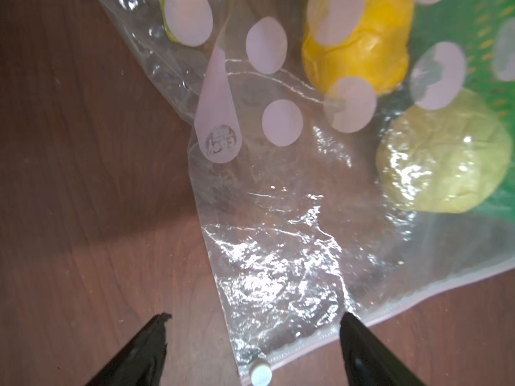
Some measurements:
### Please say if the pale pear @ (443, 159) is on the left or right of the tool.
right

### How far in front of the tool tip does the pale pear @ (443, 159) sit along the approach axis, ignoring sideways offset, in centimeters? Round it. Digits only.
6

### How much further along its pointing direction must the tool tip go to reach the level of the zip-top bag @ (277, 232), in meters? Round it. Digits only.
0.07

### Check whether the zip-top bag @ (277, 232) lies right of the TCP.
yes

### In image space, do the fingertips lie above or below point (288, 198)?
below

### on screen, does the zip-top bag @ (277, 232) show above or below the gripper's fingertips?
above

